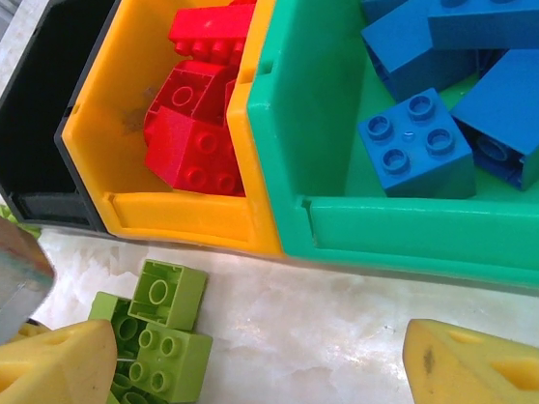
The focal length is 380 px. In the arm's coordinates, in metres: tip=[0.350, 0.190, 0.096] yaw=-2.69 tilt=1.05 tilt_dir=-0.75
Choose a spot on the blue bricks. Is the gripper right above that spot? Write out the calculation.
Blue bricks: at (416, 142)
Going straight down, the gripper lands at: (368, 362)
Gap right in the picture ≈ 0.041 m
Gap up in the picture ≈ 0.069 m
Picture right, in the arm's axes = (cos(yaw), sin(yaw)) = (cos(-2.69), sin(-2.69)) = (-0.900, -0.436)
Picture up, in the arm's axes = (-sin(yaw), cos(yaw)) = (0.436, -0.900)
Move = gap right · picture right + gap up · picture up = 0.041 · (-0.900, -0.436) + 0.069 · (0.436, -0.900) = (-0.007, -0.080) m
Goal = tip + move = (0.350, 0.190) + (-0.007, -0.080) = (0.343, 0.110) m
Distance to move = √((-0.007)² + (-0.080)²) = 0.080 m
Lined up (within 0.02 m)? 0.080 ≥ 0.02, so no
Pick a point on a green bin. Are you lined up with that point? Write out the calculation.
Green bin: at (315, 105)
Going straight down, the gripper lands at: (368, 362)
Gap right in the picture ≈ 0.008 m, ignoring height (the point only appears left of the landing spot because of the viewpoint)
Gap up in the picture ≈ 0.094 m
Picture right, in the arm's axes = (cos(yaw), sin(yaw)) = (cos(-2.69), sin(-2.69)) = (-0.900, -0.436)
Picture up, in the arm's axes = (-sin(yaw), cos(yaw)) = (0.436, -0.900)
Move = gap right · picture right + gap up · picture up = 0.008 · (-0.900, -0.436) + 0.094 · (0.436, -0.900) = (0.034, -0.088) m
Goal = tip + move = (0.350, 0.190) + (0.034, -0.088) = (0.384, 0.102) m
Distance to move = √(0.034² + (-0.088)²) = 0.094 m
Lined up (within 0.02 m)? 0.094 ≥ 0.02, so no
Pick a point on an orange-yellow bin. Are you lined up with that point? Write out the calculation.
Orange-yellow bin: at (113, 124)
Going straight down, the gripper lands at: (368, 362)
Gap right in the picture ≈ -0.111 m
Gap up in the picture ≈ 0.127 m
Picture right, in the arm's axes = (cos(yaw), sin(yaw)) = (cos(-2.69), sin(-2.69)) = (-0.900, -0.436)
Picture up, in the arm's axes = (-sin(yaw), cos(yaw)) = (0.436, -0.900)
Move = gap right · picture right + gap up · picture up = -0.111 · (-0.900, -0.436) + 0.127 · (0.436, -0.900) = (0.155, -0.066) m
Goal = tip + move = (0.350, 0.190) + (0.155, -0.066) = (0.505, 0.124) m
Distance to move = √(0.155² + (-0.066)²) = 0.168 m
Lined up (within 0.02 m)? 0.168 ≥ 0.02, so no
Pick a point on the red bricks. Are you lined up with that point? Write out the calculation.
Red bricks: at (202, 105)
Going straight down, the gripper lands at: (368, 362)
Gap right in the picture ≈ -0.058 m
Gap up in the picture ≈ 0.128 m
Picture right, in the arm's axes = (cos(yaw), sin(yaw)) = (cos(-2.69), sin(-2.69)) = (-0.900, -0.436)
Picture up, in the arm's axes = (-sin(yaw), cos(yaw)) = (0.436, -0.900)
Move = gap right · picture right + gap up · picture up = -0.058 · (-0.900, -0.436) + 0.128 · (0.436, -0.900) = (0.108, -0.090) m
Goal = tip + move = (0.350, 0.190) + (0.108, -0.090) = (0.458, 0.100) m
Distance to move = √(0.108² + (-0.090)²) = 0.141 m
Lined up (within 0.02 m)? 0.141 ≥ 0.02, so no
